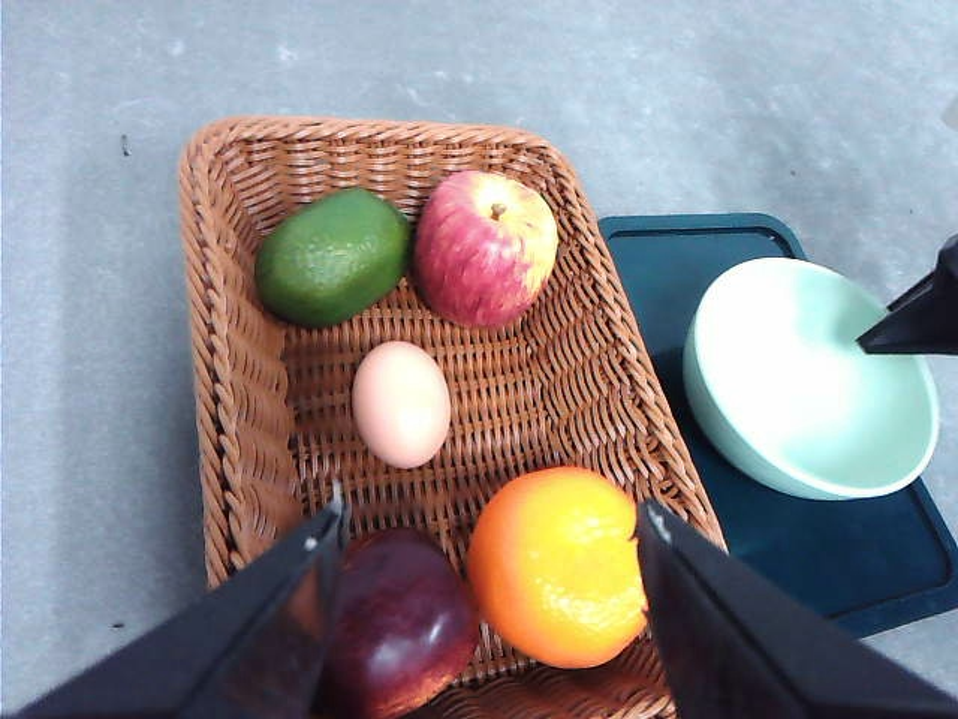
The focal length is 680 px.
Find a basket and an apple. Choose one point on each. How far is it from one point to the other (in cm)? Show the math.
Basket: at (234, 376), depth ≈ 26.7 cm
Apple: at (487, 247), depth ≈ 31.3 cm
Difference in the image plane ≈ 11.4 cm
Depth difference = 31.3 - 26.7 = 4.6 cm
Distance = √(difference in the image plane² + depth difference²) = √(11.4² + 4.6²) = 12.3 cm
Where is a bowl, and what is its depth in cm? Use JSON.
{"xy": [807, 376], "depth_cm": 41.5}
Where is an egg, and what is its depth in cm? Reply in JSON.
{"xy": [401, 405], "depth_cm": 29.5}
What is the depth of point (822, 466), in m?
0.380
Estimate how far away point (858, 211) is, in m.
0.540
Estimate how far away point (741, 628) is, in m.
0.084
